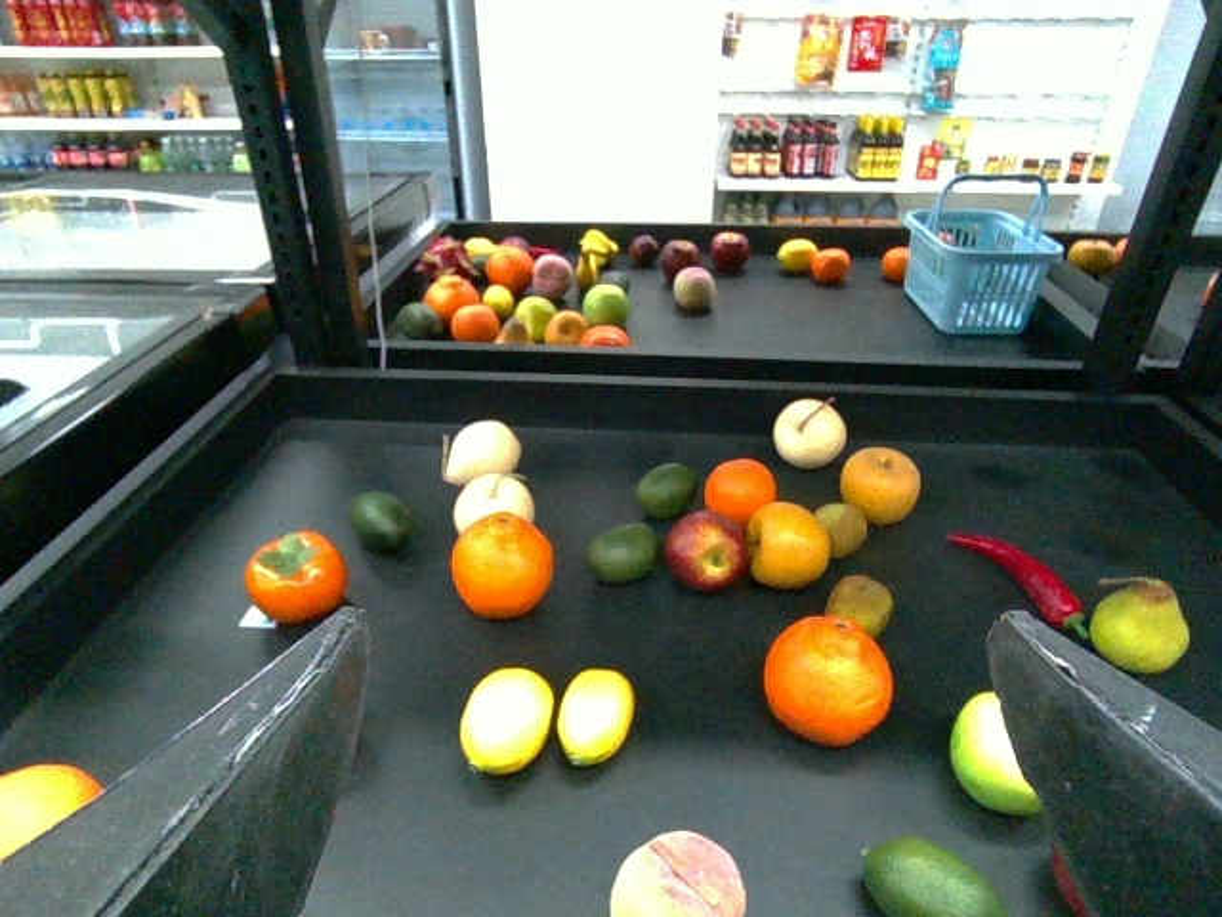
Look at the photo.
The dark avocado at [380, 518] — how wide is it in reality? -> about 7.7 centimetres
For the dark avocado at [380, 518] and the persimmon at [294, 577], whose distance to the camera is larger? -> the dark avocado
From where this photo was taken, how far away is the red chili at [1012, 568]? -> about 78.6 centimetres
